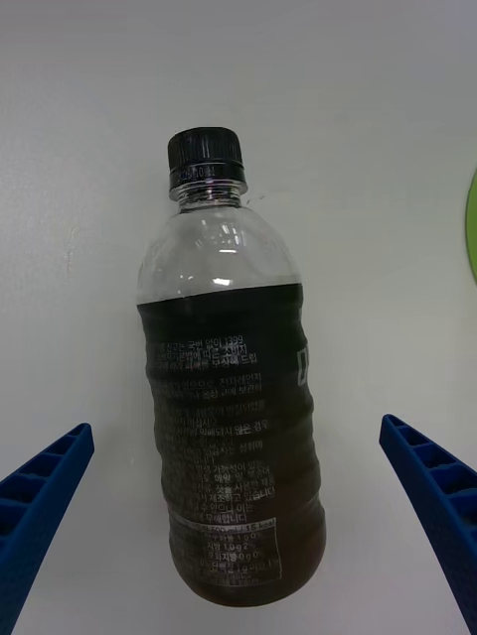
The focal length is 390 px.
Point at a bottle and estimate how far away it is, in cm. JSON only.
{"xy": [219, 308], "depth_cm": 13.5}
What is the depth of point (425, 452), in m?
0.120
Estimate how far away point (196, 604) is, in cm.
20.4
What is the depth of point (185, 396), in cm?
14.1
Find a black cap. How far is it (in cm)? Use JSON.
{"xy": [194, 155], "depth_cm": 14.6}
